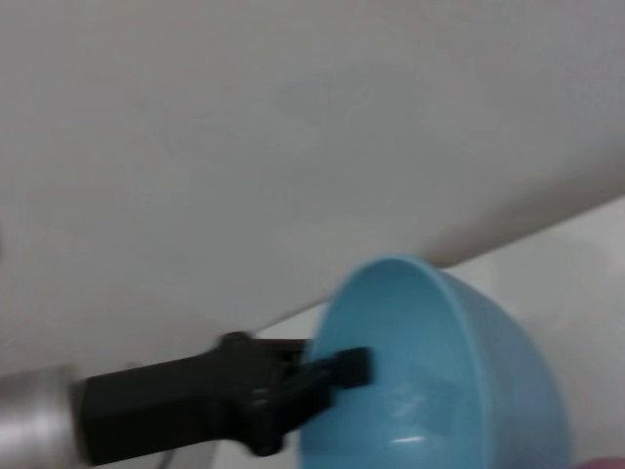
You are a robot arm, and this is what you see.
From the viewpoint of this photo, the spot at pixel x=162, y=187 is 55 cm away.
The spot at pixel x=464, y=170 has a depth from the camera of 44 cm.
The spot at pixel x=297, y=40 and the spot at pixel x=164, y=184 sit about 23 cm from each other.
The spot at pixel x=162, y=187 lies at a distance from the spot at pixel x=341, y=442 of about 30 cm.
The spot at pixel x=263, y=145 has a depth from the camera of 46 cm.
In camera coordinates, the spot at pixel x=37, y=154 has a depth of 54 cm.
